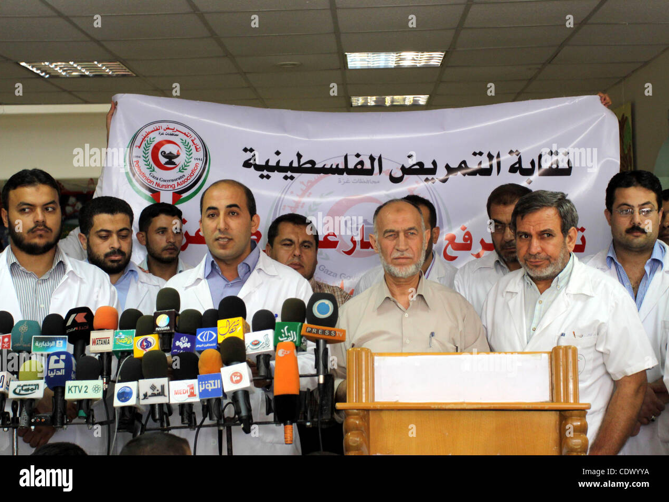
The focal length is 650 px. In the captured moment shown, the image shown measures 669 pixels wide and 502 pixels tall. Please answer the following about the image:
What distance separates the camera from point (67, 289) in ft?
10.4

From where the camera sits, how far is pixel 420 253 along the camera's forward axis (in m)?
2.96

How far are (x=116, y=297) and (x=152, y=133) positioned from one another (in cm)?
117

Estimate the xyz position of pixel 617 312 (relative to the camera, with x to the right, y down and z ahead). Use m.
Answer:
(1.19, 0.26, 2.73)

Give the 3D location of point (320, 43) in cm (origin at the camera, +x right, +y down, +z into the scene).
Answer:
(-13, -198, 620)

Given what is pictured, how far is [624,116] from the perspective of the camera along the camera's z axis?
722 centimetres

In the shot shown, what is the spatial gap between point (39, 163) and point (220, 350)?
4.33m

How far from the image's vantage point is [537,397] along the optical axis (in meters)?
2.01

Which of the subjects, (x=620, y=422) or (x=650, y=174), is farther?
(x=650, y=174)

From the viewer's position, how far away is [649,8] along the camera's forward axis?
17.2 ft

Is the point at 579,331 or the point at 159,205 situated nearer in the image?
the point at 579,331

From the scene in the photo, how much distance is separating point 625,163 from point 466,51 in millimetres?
2278

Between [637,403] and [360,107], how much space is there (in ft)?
22.4

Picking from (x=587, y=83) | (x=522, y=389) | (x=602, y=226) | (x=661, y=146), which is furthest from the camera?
(x=587, y=83)

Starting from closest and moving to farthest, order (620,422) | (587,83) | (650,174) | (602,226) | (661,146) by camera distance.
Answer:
(620,422)
(650,174)
(602,226)
(661,146)
(587,83)

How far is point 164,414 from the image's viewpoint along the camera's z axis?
226 cm

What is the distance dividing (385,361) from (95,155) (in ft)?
9.49

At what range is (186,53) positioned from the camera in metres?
6.41

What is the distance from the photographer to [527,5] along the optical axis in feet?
17.2

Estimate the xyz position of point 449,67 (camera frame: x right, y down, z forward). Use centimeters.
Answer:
(123, -197, 699)

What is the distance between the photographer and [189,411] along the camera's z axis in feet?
7.27

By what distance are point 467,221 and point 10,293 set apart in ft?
8.48

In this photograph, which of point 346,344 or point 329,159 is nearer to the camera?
point 346,344
